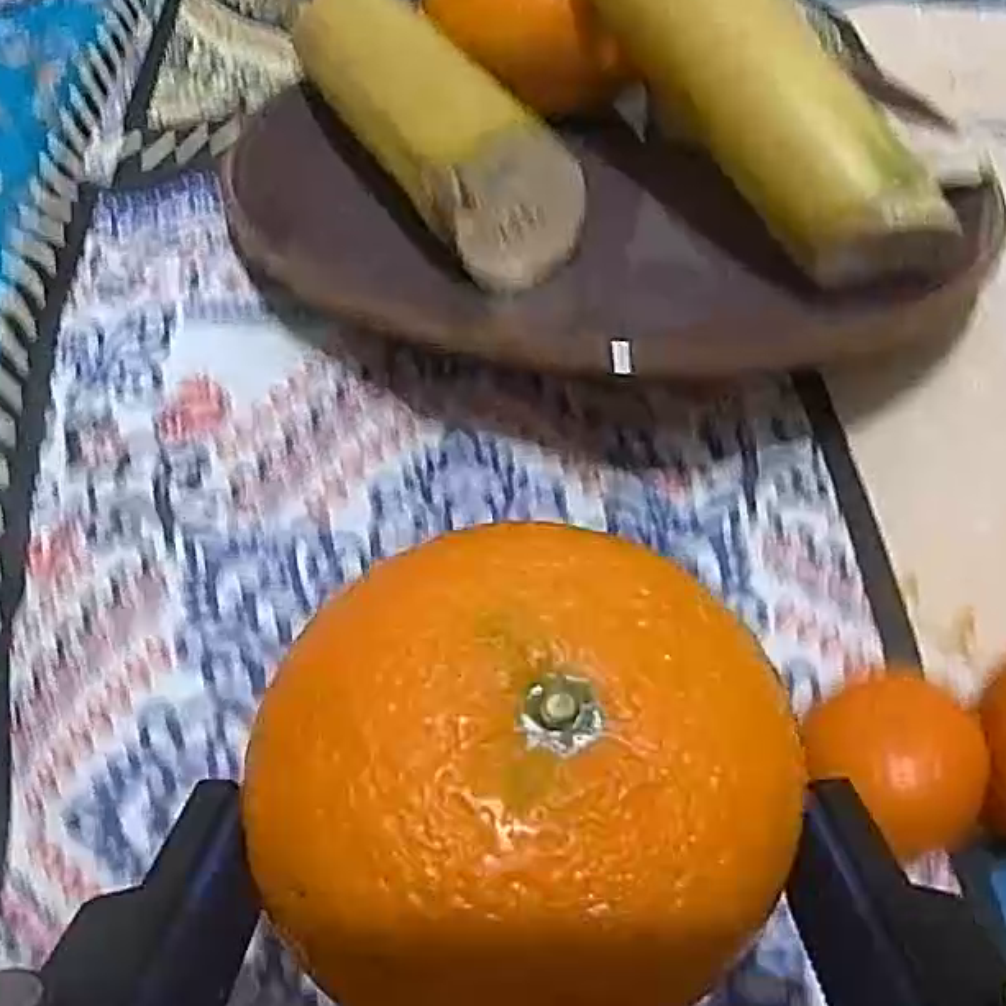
Tell me: is the brown plate at 676,283 closer to or farther from the camera than the big orange at 522,765? Format: JSON -> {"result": "farther"}
Moving the brown plate at 676,283 toward the big orange at 522,765: is that a move to the left or to the right in this view? Format: JSON -> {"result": "left"}
Would a finger opening of 10 cm be too small for the big orange at 522,765? Format: JSON -> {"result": false}
To bring the brown plate at 676,283 over to the big orange at 522,765, does the robot need to move it down or up in the image? Format: JSON -> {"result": "down"}
